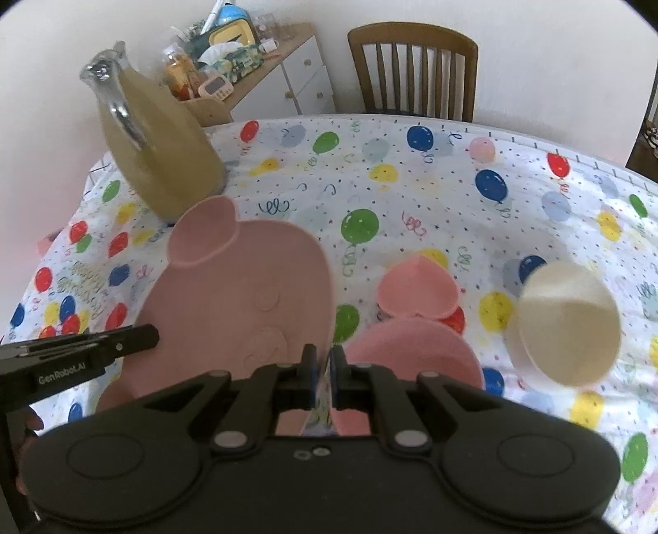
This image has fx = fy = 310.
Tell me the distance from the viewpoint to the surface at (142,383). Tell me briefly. Somewhere near 18.7 cm.
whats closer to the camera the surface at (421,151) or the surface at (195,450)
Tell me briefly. Looks like the surface at (195,450).
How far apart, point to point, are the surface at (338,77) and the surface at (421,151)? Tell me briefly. My estimate is 86.0 cm.
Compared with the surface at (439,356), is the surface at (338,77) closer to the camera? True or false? false
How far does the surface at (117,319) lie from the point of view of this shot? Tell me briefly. The depth is 36.3 cm.
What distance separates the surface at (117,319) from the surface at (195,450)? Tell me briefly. 41.3 cm or so.
